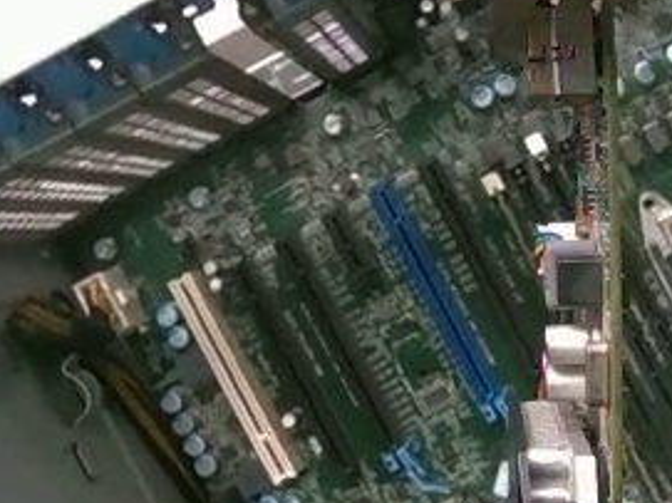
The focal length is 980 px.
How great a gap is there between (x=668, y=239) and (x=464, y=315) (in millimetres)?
82

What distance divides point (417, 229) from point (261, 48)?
107 millimetres

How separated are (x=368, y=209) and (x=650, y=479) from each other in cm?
14.8

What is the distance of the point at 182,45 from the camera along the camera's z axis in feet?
0.90

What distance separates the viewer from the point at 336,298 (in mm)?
379

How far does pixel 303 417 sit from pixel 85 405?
3.11 inches

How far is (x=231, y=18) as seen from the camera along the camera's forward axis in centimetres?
27.3

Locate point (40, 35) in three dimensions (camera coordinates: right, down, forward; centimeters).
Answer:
(-6.6, -4.9, 23.8)

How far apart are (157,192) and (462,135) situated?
0.12 m

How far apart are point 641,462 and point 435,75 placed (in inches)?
6.54

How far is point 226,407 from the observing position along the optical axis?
0.39 metres

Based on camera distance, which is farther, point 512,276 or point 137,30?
point 512,276

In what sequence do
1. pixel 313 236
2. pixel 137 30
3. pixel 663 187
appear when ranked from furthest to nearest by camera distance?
pixel 313 236 > pixel 663 187 > pixel 137 30

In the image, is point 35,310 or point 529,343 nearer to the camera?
point 35,310

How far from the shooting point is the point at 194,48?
275 millimetres

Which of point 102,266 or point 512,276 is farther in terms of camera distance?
point 102,266

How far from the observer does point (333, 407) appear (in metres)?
0.38

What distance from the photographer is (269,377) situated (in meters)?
0.39

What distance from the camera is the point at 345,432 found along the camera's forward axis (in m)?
0.38

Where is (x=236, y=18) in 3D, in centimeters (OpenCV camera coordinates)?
(-2.6, -6.3, 27.3)

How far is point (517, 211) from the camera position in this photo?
0.36 metres

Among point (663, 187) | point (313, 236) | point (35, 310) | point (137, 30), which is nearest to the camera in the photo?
point (137, 30)

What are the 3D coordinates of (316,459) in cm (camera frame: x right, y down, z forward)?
(-0.7, 8.0, 38.2)
